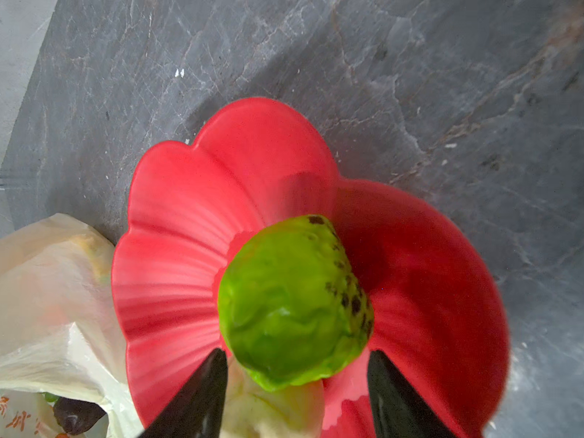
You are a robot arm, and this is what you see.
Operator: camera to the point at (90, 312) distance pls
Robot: 22.7 centimetres.
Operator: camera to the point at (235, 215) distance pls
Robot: 16.0 centimetres.
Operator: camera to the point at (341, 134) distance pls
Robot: 14.1 centimetres.
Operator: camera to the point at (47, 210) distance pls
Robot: 42.4 centimetres.
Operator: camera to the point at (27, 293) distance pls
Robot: 21.4 centimetres.
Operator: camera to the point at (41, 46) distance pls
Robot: 36.0 centimetres.
